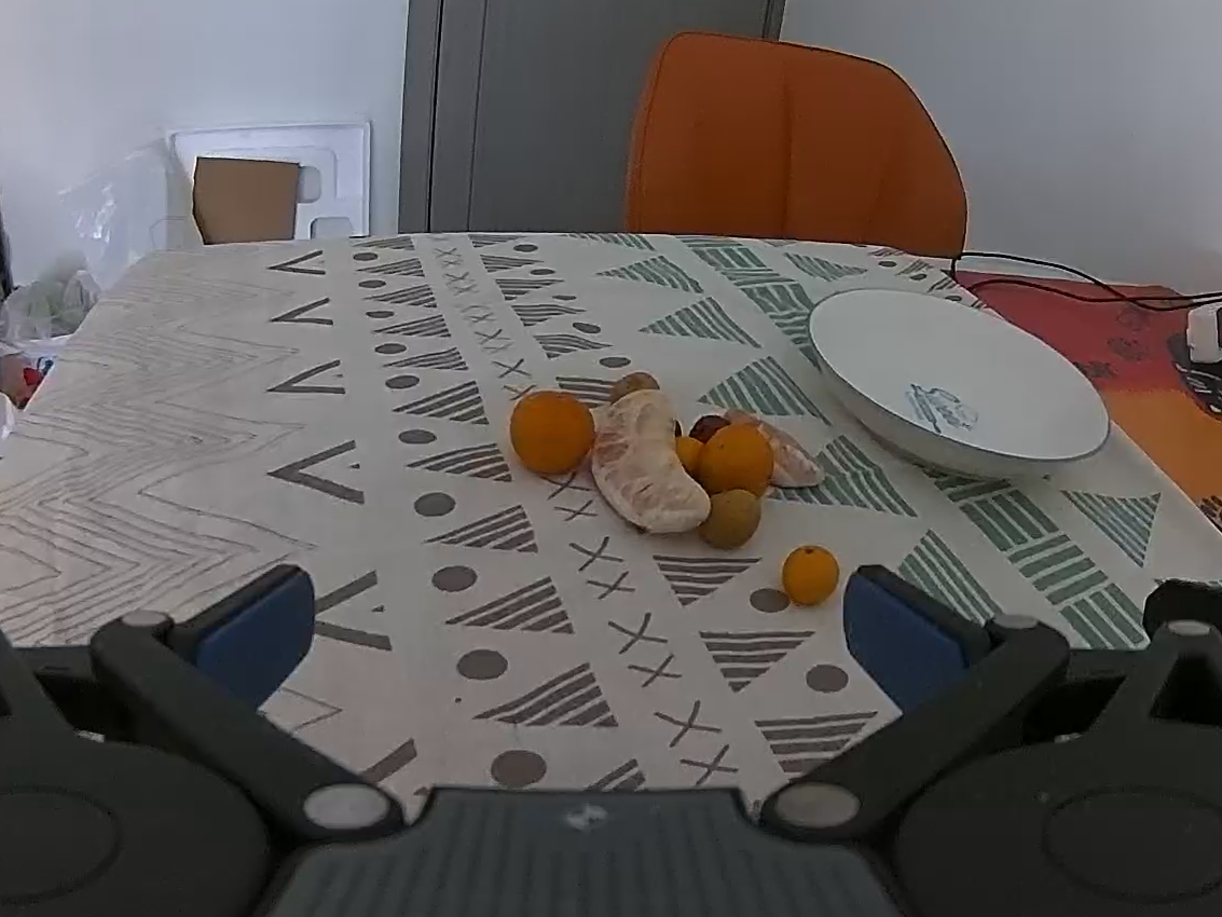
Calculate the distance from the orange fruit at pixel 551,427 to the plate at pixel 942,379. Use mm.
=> 288 mm
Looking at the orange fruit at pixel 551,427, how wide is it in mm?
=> 40 mm
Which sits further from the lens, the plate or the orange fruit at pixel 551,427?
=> the plate
